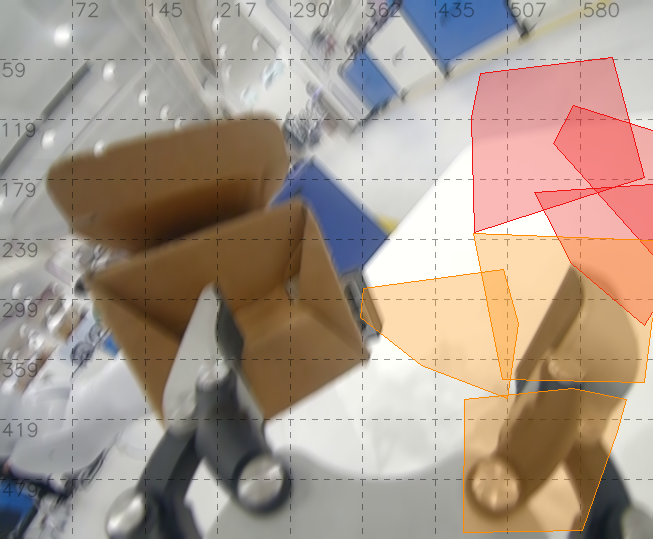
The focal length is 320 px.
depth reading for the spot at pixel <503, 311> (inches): 14.2
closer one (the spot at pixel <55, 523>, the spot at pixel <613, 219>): spot at pixel <613, 219>
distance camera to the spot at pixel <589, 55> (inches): 72.0
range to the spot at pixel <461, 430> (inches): 12.2
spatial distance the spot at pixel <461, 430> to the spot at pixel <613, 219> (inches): 11.7
